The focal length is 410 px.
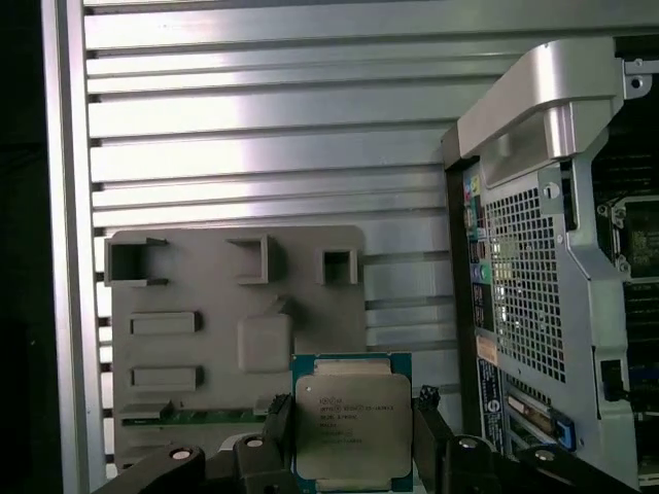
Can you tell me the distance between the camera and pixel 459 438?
0.115 meters

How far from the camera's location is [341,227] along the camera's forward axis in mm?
358

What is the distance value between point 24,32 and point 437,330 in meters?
1.456

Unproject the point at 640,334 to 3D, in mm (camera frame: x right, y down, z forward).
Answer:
(268, 71, 346)

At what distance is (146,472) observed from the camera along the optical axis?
0.308 ft

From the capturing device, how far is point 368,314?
36.2 centimetres

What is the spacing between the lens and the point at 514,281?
274 mm

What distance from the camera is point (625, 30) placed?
369 mm

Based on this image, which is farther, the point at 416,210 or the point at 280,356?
the point at 416,210

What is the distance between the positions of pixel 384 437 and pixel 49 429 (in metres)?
1.387

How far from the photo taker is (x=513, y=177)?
262mm

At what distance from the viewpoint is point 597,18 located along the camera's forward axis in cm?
36.9

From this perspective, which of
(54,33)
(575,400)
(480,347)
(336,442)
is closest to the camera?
(336,442)

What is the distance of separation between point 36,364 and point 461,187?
1.319 m

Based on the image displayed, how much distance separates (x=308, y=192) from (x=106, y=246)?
16.8cm

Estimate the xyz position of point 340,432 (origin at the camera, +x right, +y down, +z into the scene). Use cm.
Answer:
(0.4, 6.6, 14.9)

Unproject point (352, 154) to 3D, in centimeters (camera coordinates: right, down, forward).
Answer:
(2.2, -8.7, 36.4)

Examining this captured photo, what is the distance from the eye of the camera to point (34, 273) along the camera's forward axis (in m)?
1.175

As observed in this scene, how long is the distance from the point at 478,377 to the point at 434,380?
3.8 centimetres

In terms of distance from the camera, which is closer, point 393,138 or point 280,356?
point 280,356

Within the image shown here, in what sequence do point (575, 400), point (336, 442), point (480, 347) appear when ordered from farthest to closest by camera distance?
point (480, 347)
point (575, 400)
point (336, 442)

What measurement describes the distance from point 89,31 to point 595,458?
0.487 m
